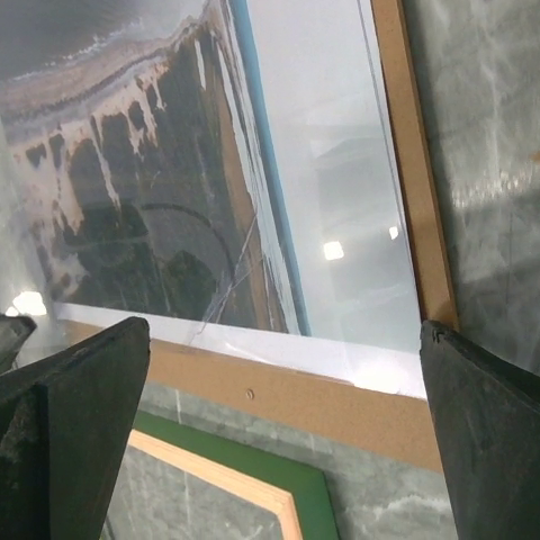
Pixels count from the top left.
L/R of the wooden strip at (423,218) w.r.t. gripper: Right.
the wooden strip at (423,218) ahead of fingertips along the gripper's axis: 0.9 inches.
